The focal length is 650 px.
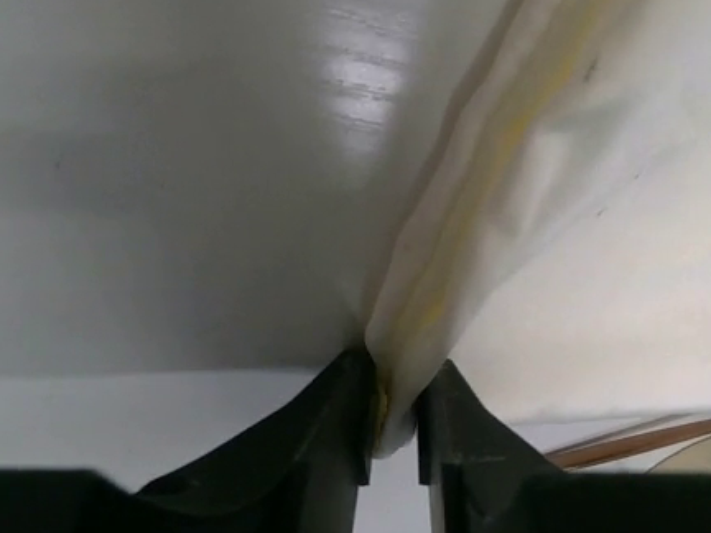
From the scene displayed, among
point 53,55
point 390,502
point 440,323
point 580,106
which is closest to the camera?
point 53,55

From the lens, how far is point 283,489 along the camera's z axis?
0.08 meters

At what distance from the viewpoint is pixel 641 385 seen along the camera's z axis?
0.614 feet

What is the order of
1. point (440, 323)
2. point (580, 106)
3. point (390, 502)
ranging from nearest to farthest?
point (580, 106) → point (440, 323) → point (390, 502)

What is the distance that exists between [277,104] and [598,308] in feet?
0.33

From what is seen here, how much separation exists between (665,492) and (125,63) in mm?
78

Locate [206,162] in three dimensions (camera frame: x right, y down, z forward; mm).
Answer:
(-22, -15, 98)

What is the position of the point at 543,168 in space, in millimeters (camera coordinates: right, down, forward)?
(32, -17, 108)

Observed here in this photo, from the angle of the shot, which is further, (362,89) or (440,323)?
(440,323)

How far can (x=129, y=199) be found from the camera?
99mm

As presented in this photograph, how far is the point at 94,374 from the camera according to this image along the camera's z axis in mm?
124

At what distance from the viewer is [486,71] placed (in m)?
0.10

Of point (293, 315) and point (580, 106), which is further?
point (293, 315)

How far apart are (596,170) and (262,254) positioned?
6.1 cm

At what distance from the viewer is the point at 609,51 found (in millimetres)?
97

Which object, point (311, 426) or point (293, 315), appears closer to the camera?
point (311, 426)

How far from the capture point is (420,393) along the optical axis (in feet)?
0.45

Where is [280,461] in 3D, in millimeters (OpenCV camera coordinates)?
(-10, 26, 85)

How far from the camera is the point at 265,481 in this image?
0.08m

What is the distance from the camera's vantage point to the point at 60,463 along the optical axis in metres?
0.14

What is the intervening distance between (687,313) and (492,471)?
0.412ft

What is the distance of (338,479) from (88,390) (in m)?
0.05

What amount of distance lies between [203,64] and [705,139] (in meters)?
0.10
